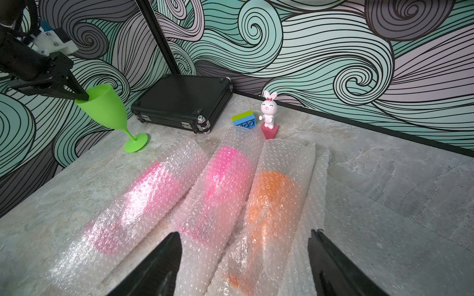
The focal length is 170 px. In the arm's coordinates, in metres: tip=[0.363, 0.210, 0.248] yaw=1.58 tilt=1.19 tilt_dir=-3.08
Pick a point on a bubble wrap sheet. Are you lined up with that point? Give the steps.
Bubble wrap sheet: pixel (250, 272)
Going straight down, the gripper lands at: (258, 279)
Offset right in the picture ≈ -0.011 m
Offset up in the picture ≈ 0.006 m
Picture right, in the arm's axes = (cos(yaw), sin(yaw)) = (cos(1.58), sin(1.58)) = (-0.009, 1.000)
Picture up, in the arm's axes = (-sin(yaw), cos(yaw)) = (-1.000, -0.009)
Move = offset right * picture right + offset up * picture up = -0.011 * (-0.009, 1.000) + 0.006 * (-1.000, -0.009) = (-0.006, -0.011) m
Goal = tip + move = (0.363, 0.210) + (-0.006, -0.011) = (0.357, 0.199) m
Distance to move = sqrt((-0.006)^2 + (-0.011)^2) = 0.013 m
Lined up (within 0.02 m)? 0.013 < 0.02, so yes
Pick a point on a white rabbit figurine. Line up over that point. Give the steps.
White rabbit figurine: pixel (269, 106)
Going straight down, the gripper lands at: (258, 279)
Offset right in the picture ≈ 0.051 m
Offset up in the picture ≈ 0.329 m
Picture right, in the arm's axes = (cos(yaw), sin(yaw)) = (cos(1.58), sin(1.58)) = (-0.009, 1.000)
Picture up, in the arm's axes = (-sin(yaw), cos(yaw)) = (-1.000, -0.009)
Move = offset right * picture right + offset up * picture up = 0.051 * (-0.009, 1.000) + 0.329 * (-1.000, -0.009) = (-0.329, 0.048) m
Goal = tip + move = (0.363, 0.210) + (-0.329, 0.048) = (0.034, 0.258) m
Distance to move = sqrt((-0.329)^2 + 0.048^2) = 0.332 m
Lined up before the move (within 0.02 m)? 0.332 >= 0.02, so no
